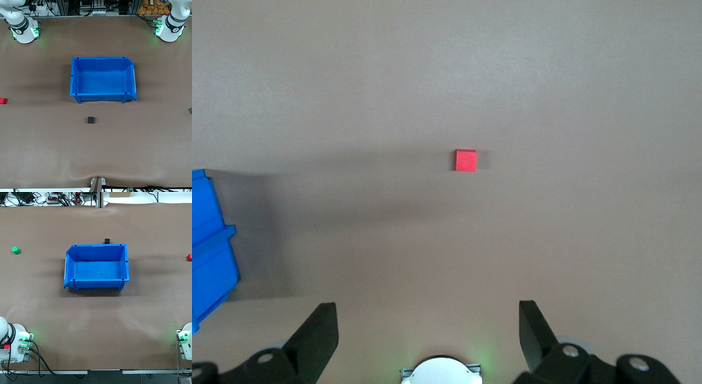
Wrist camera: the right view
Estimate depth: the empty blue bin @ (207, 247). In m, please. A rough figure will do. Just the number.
0.54
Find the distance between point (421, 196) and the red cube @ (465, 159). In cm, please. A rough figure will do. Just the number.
12
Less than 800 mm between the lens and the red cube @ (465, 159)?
Yes.
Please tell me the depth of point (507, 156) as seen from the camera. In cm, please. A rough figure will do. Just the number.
58
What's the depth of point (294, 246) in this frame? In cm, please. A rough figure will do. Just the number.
62
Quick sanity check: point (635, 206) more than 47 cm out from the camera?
Yes.
